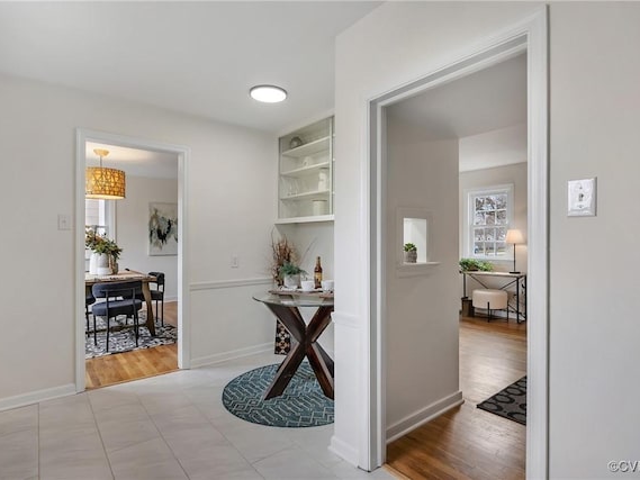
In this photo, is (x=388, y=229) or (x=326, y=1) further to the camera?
(x=388, y=229)

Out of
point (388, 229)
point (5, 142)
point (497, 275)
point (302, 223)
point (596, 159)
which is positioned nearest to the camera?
point (596, 159)

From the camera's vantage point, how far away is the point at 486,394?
117 inches

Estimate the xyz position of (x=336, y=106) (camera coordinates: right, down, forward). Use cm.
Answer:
(10, -79, 222)

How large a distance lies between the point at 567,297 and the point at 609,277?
135 millimetres

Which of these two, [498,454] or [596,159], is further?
[498,454]

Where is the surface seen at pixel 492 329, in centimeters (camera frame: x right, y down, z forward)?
(239, 125, 522)

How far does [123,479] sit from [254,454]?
667mm

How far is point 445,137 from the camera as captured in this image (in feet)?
8.86

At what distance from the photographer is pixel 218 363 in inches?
147

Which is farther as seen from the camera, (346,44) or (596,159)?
(346,44)

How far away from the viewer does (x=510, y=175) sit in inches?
240

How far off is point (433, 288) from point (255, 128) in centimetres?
258

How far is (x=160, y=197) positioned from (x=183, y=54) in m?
5.31

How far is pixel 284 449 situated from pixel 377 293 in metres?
1.07

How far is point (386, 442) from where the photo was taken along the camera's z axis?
217 cm

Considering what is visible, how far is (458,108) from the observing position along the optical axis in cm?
227

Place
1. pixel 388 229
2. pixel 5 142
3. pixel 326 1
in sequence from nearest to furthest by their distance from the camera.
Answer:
pixel 326 1 → pixel 388 229 → pixel 5 142

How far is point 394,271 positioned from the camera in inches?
90.1

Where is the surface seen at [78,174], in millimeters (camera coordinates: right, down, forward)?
(-1931, -521, 2981)

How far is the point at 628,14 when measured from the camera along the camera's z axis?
3.68 feet

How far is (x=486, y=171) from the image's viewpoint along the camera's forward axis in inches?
254

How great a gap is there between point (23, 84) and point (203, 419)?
276 cm
